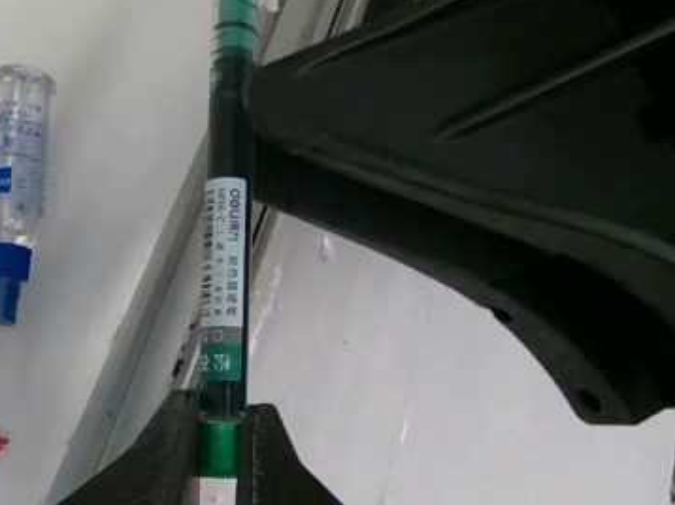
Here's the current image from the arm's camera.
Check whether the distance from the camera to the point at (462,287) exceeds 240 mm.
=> no
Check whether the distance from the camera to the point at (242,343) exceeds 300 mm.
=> no
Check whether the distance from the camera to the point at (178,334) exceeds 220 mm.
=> yes
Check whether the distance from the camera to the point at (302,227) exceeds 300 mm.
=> yes
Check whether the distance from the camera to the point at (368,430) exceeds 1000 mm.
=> no
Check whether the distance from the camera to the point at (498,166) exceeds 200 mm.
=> no
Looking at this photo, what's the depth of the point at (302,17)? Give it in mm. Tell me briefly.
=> Looks like 543 mm.
